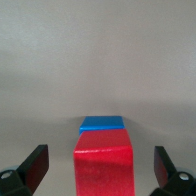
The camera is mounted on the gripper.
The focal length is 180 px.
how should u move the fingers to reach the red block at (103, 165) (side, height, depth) Right 0.0 inches, down 0.1 inches, back 0.8 inches
